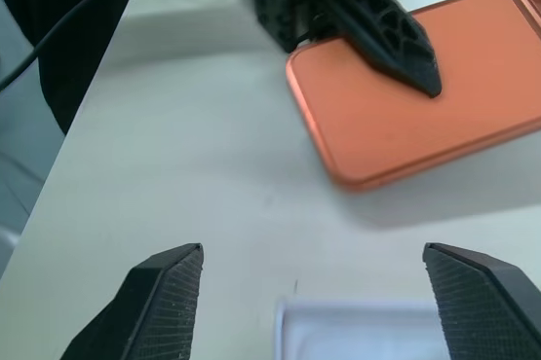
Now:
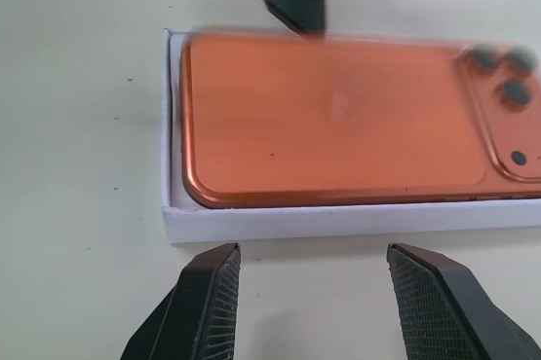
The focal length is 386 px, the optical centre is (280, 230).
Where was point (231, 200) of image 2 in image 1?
moved
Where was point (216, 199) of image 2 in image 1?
moved
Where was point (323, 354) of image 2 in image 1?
out of view
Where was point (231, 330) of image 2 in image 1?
on the gripper
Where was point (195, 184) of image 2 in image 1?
moved
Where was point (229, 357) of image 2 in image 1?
on the gripper
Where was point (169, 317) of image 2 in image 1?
on the gripper
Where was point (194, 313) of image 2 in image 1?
on the gripper
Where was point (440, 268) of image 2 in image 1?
on the gripper
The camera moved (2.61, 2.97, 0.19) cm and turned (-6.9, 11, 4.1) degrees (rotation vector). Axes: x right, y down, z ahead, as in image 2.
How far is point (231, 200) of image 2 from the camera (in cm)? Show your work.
Same point in image 1: it moved, so can't triangulate
Estimated depth ≈ 13.0 cm
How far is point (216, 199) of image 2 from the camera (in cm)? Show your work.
Same point in image 1: it moved, so can't triangulate
Estimated depth ≈ 12.9 cm
